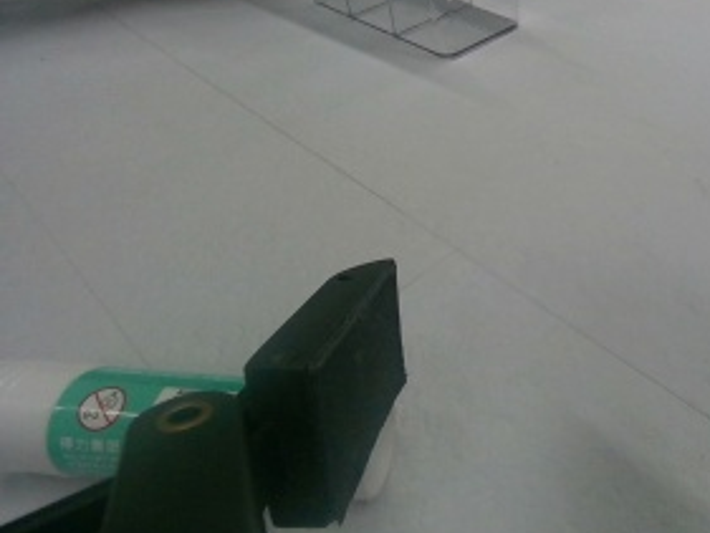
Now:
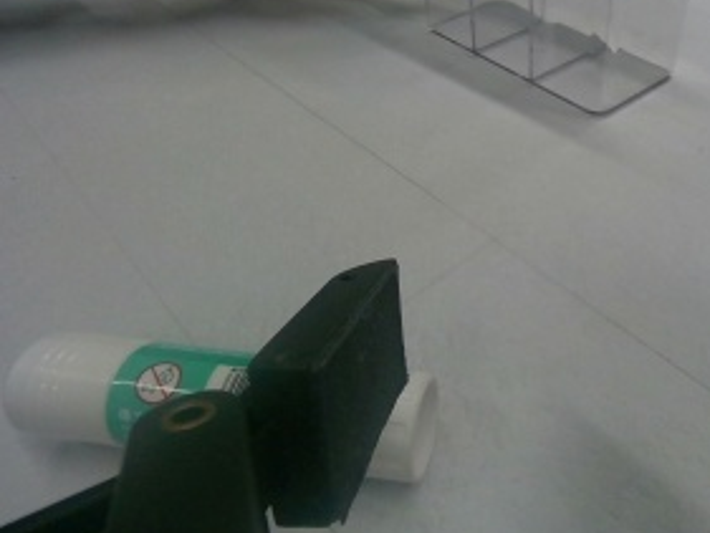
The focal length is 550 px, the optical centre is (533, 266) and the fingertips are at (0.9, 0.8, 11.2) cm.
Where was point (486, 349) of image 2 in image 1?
[447, 361]
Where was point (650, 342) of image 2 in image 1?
[612, 347]
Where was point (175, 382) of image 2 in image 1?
[119, 406]
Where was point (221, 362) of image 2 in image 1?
[167, 385]
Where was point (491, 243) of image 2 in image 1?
[454, 253]
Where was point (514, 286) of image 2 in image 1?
[475, 296]
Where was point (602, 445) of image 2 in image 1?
[562, 454]
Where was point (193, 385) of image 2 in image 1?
[138, 408]
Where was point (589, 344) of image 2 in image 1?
[551, 352]
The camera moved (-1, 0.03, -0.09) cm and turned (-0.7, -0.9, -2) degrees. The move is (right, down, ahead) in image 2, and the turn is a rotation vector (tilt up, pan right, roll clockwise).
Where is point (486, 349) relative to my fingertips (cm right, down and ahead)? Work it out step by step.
Match in image 1: (447, 361)
Lens distortion: small
With the camera's turn undone = (447, 361) rotated by (0.7, 0.9, 2) degrees = (453, 351)
Disparity in x = 453 - 486 = -33 px
Pixels from centre = 453 - 533 = -80 px
Depth = (focal length * move right - pixels from centre * move ahead) / disparity = (550 * (-1) - (-80) * (-0.09)) / (-33) = (-550 - 7.2) / (-33) = -557.2 / (-33) = 16.9 cm
Right of the camera = (x - centre x) * depth / focal length = (486 - 533) * 16.9 / 550 = -1.4 cm
Down from the camera = (y - centre y) * depth / focal length = (349 - 266) * 16.9 / 550 = 2.6 cm
Offset = (right, down, depth) - fingertips = (-1.4, 2.6, 16.9) - (0.9, 0.8, 11.2) = (-2.3, 1.8, 5.7) cm
If I closed now, would that point be between the fingertips? no
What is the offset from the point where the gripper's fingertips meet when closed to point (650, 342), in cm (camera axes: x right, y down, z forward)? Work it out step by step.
Match in image 1: (612, 347)
Lens distortion: small
With the camera's turn undone = (612, 347) rotated by (0.7, 0.9, 2) degrees = (618, 343)
Disparity in x = 618 - 650 = -32 px
Pixels from centre = 618 - 533 = 85 px
Depth = (focal length * move right - pixels from centre * move ahead) / disparity = (550 * (-1) - 85 * (-0.09)) / (-32) = (-550 - (-7.65)) / (-32) = -542.35 / (-32) = 16.9 cm
Right of the camera = (x - centre x) * depth / focal length = (650 - 533) * 16.9 / 550 = 3.6 cm
Down from the camera = (y - centre y) * depth / focal length = (342 - 266) * 16.9 / 550 = 2.3 cm
Offset = (right, down, depth) - fingertips = (3.6, 2.3, 16.9) - (0.9, 0.8, 11.2) = (2.7, 1.5, 5.7) cm
If I closed now, would that point be between the fingertips? no
